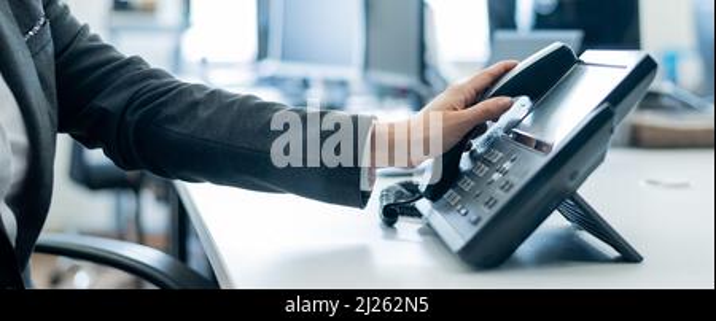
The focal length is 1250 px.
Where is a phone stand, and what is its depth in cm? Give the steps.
Pixel: (597, 226)
Opposite edges: (565, 201), (640, 261)
Span in the image = sqrt((640 - 565)^2 + (261 - 201)^2) = 96 px
Physical span ≈ 9.0 cm
Depth = focal length * physical span / span in the image = 1250 * 9.0 / 96 = 117.2 cm
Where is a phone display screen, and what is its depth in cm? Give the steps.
Pixel: (567, 105)
Opposite edges: (519, 142), (621, 67)
Span in the image = sqrt((621 - 519)^2 + (142 - 67)^2) = 127 px
Physical span ≈ 11.5 cm
Depth = focal length * physical span / span in the image = 1250 * 11.5 / 127 = 113.2 cm
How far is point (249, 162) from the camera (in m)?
1.283
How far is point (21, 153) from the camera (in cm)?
130.2
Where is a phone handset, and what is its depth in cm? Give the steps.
Pixel: (506, 86)
Opposite edges: (422, 193), (567, 46)
Span in the image = sqrt((567 - 422)^2 + (193 - 46)^2) = 206 px
Physical span ≈ 20.0 cm
Depth = focal length * physical span / span in the image = 1250 * 20.0 / 206 = 121.4 cm
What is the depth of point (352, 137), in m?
1.238
